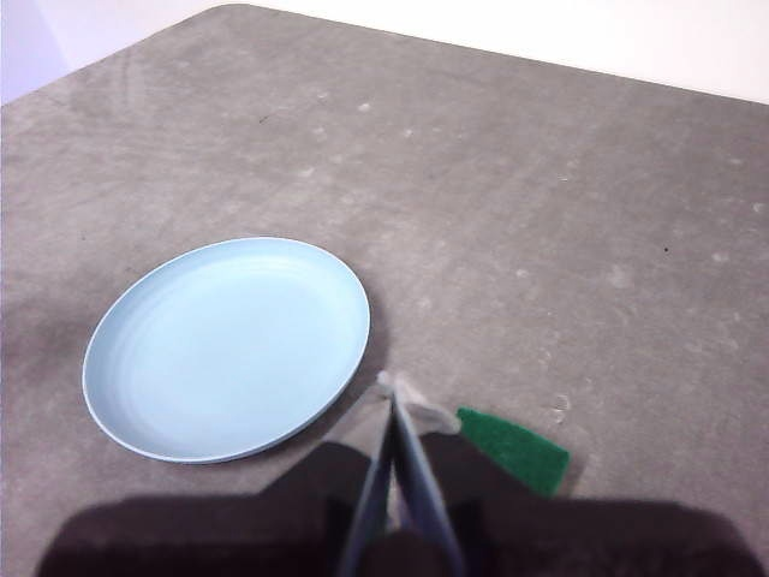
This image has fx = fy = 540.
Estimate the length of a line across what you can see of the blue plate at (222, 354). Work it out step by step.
True span: about 19.5 cm
Edges: (86, 397), (366, 303)
Span in pixels = sqrt((366 - 86)^2 + (397 - 303)^2) = 295 px
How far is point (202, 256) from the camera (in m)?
0.446
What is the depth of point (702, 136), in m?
0.556
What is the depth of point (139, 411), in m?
0.363
